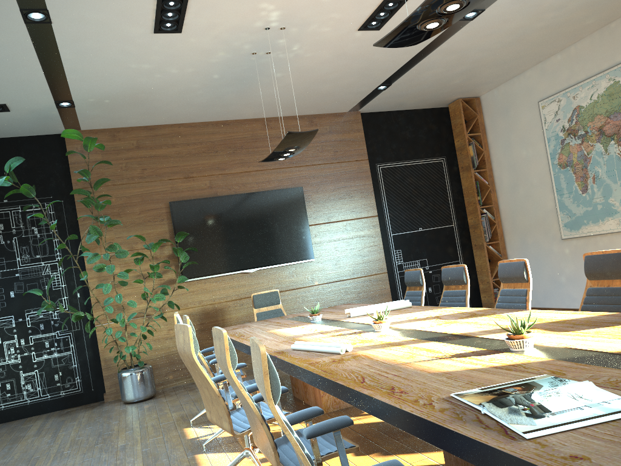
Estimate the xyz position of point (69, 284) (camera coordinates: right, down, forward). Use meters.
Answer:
(-3.28, 0.36, 7.31)

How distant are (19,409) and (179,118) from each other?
4.45 meters

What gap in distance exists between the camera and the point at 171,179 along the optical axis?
25.4ft

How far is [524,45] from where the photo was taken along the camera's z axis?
6.97 metres

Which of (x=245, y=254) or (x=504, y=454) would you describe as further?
(x=245, y=254)

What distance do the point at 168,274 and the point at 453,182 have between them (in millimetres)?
5088

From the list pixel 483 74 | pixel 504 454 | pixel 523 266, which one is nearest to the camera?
pixel 504 454

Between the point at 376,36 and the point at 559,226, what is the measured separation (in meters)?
4.07

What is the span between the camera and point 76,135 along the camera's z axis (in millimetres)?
6250

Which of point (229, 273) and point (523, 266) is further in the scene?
point (229, 273)

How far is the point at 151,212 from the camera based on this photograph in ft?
25.0

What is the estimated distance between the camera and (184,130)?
7.84 metres

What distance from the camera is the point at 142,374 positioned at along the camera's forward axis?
22.4 ft

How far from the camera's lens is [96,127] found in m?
7.39

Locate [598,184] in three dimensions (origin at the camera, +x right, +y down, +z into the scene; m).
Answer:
(3.84, -0.97, 7.16)

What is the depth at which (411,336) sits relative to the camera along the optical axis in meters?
3.53

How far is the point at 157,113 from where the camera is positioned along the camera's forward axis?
23.8ft

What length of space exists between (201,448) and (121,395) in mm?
2795

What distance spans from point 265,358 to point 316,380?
3.60ft

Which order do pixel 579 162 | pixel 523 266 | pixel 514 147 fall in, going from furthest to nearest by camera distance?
pixel 514 147, pixel 579 162, pixel 523 266

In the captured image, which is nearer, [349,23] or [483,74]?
[349,23]

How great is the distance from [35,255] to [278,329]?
12.9 feet

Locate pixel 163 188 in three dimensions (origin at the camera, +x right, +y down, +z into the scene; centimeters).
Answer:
(-211, -99, 769)
